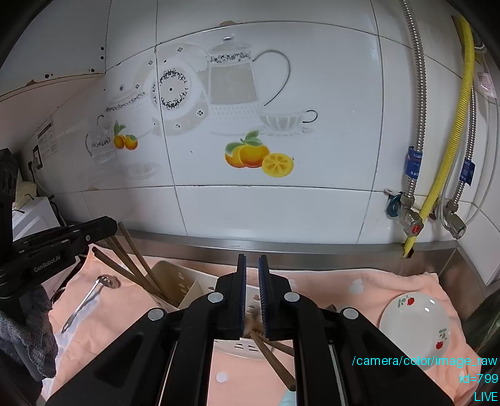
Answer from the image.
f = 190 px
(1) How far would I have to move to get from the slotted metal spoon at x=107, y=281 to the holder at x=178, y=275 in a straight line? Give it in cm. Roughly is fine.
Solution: 26 centimeters.
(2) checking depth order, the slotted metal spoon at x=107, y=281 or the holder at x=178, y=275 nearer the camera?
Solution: The holder.
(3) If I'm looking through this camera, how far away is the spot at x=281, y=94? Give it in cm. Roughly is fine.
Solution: 21 centimeters.
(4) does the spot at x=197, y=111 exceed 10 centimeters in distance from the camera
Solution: Yes.
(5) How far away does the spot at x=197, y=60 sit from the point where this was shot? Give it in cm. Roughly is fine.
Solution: 20 centimeters.
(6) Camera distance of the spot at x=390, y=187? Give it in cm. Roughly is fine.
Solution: 25 centimeters.
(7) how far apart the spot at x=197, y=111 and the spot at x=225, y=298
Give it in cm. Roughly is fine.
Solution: 25 centimeters.
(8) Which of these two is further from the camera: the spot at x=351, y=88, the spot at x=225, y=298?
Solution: The spot at x=351, y=88.
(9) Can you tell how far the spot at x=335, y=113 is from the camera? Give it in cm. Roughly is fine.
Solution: 21 centimeters.
